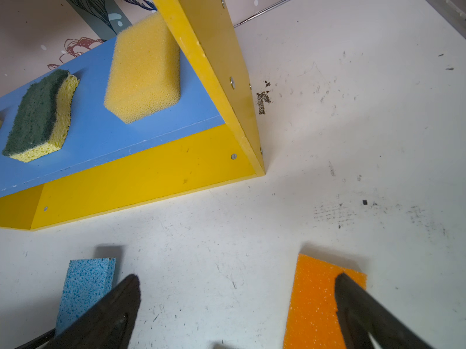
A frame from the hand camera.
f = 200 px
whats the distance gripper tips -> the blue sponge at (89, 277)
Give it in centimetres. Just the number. 31.4
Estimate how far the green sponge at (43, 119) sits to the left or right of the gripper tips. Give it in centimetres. 22.6 to the left
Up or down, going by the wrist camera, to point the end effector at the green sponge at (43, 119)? up
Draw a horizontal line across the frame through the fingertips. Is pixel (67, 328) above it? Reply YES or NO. NO
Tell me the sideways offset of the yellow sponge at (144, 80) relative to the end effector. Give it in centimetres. 8.7 to the left
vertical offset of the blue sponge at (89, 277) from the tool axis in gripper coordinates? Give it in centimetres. 17.5 down
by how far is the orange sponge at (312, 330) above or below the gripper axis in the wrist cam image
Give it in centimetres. 13.3 down
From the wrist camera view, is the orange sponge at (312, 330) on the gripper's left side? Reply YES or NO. NO
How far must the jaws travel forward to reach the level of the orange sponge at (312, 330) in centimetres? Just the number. 4.8
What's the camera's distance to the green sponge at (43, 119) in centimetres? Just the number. 22.6
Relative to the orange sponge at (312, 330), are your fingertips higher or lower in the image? higher
